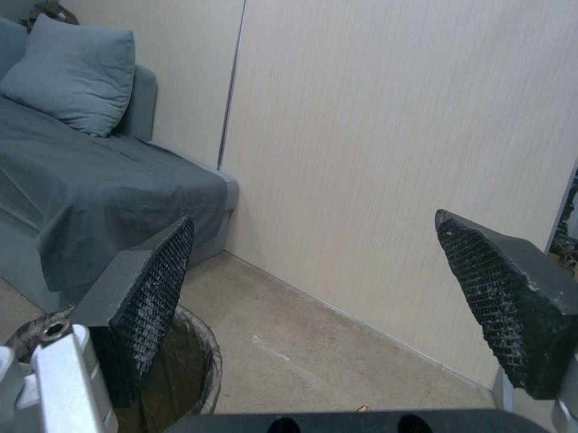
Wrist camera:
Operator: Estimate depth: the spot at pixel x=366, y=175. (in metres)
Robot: 1.135 m.
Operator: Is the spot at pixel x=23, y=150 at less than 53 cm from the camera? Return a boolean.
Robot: False
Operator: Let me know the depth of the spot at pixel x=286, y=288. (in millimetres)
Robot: 1300 mm.
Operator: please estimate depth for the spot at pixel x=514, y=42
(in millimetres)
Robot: 897 mm.
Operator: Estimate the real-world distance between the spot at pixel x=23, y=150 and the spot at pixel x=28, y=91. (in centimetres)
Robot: 73.2 cm.
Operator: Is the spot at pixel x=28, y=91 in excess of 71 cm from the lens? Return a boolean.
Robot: True
